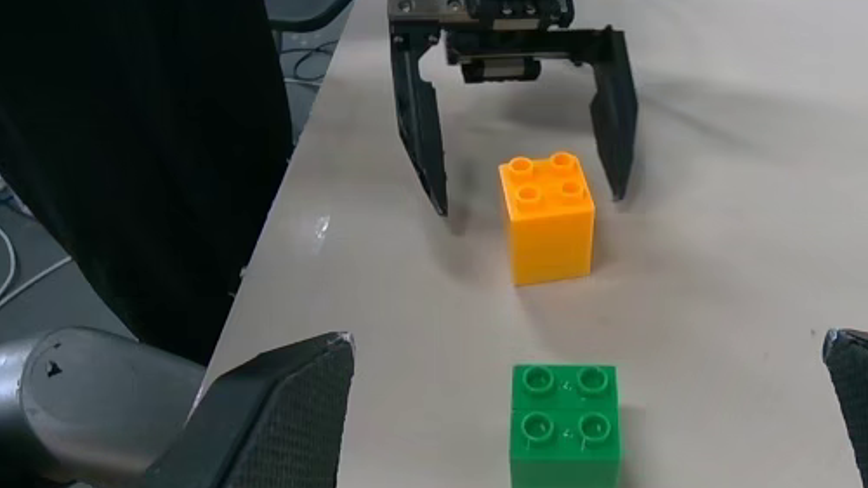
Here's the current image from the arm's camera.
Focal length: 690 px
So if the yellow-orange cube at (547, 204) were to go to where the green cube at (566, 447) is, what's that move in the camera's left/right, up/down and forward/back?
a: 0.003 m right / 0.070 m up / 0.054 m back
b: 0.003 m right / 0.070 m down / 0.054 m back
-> b
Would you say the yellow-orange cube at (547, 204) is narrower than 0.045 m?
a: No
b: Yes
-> b
